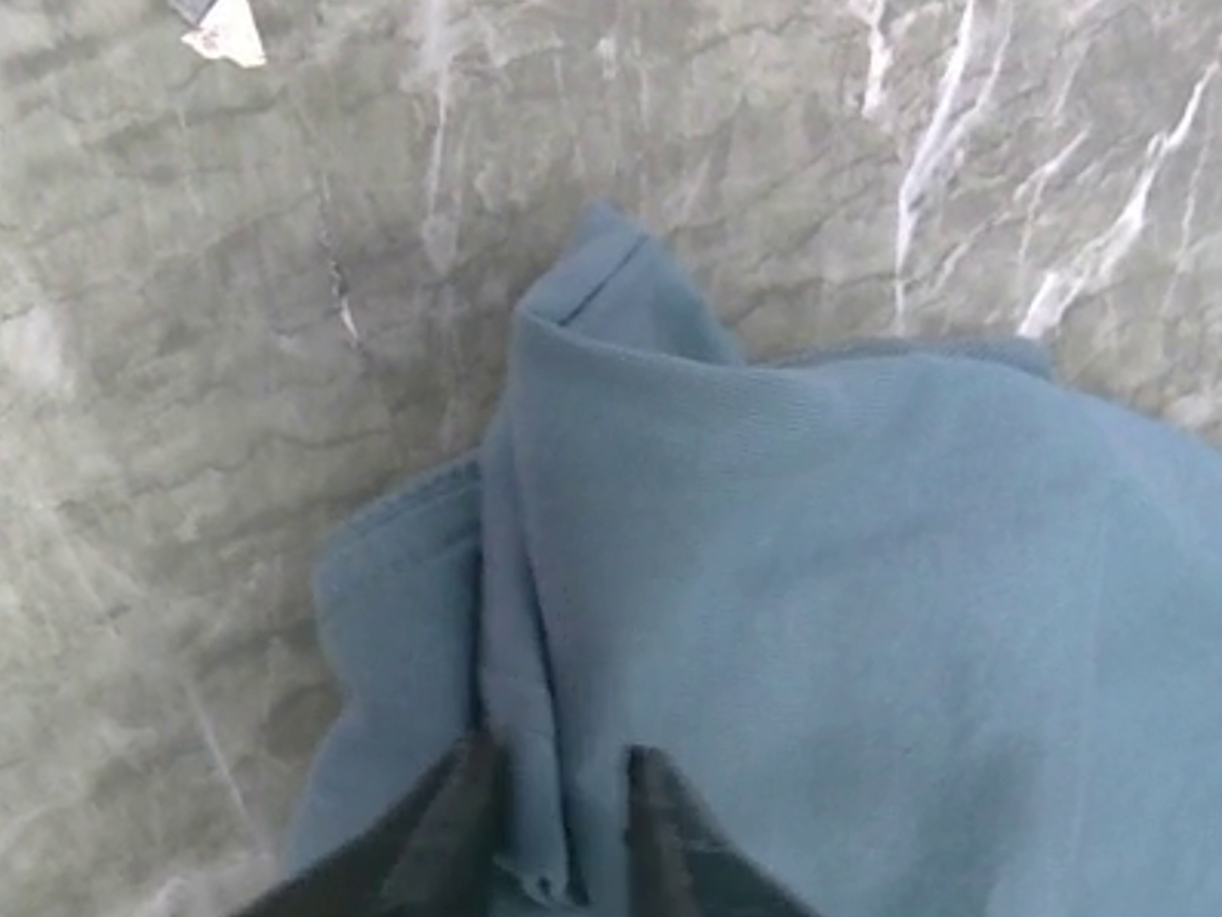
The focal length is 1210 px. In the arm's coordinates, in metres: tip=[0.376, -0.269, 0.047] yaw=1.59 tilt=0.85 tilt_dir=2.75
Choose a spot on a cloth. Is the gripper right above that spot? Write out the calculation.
Cloth: pixel (1075, 696)
Where the gripper would land: (536, 755)
Error right in the picture: about 0.081 m
Error up in the picture: about 0.003 m
Picture right, in the arm's axes = (cos(yaw), sin(yaw)) = (cos(1.59), sin(1.59)) = (-0.019, 1.000)
Picture up, in the arm's axes = (-sin(yaw), cos(yaw)) = (-1.000, -0.019)
Move = error right * picture right + error up * picture up = 0.081 * (-0.019, 1.000) + 0.003 * (-1.000, -0.019) = (-0.005, 0.081) m
New position = tip + move = (0.376, -0.269) + (-0.005, 0.081) = (0.371, -0.188) m
Distance to move = sqrt((-0.005)^2 + 0.081^2) = 0.081 m
Lined up (within 0.02 m)? 0.081 >= 0.02, so no
